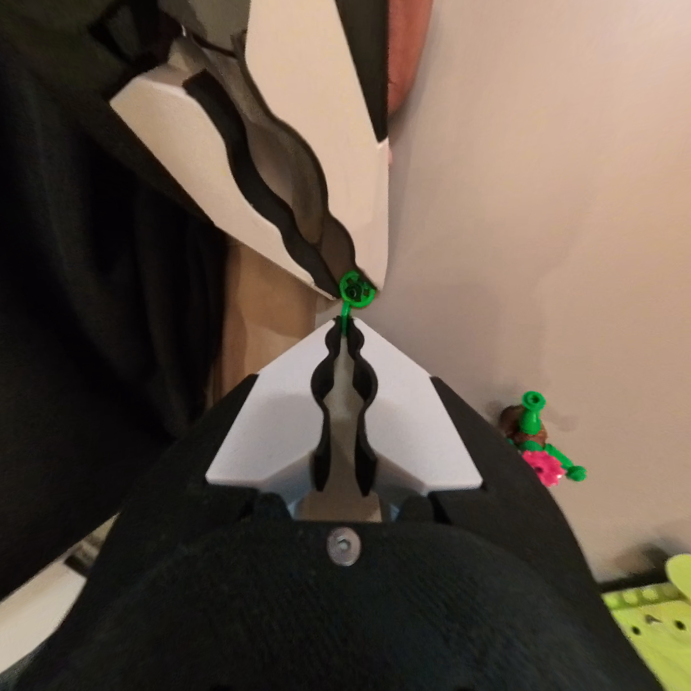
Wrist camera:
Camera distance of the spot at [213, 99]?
Estimated at 8.4 centimetres.
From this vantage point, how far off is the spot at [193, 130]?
The spot at [193, 130] sits about 8.5 centimetres away.
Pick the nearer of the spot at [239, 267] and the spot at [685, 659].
The spot at [685, 659], it seems.
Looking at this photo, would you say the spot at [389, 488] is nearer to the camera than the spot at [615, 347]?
Yes
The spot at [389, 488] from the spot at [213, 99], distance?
Approximately 11.8 centimetres.
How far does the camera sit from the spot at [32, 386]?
Roughly 13.7 centimetres from the viewpoint.
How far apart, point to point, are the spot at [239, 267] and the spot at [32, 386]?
That's roughly 12.0 centimetres.
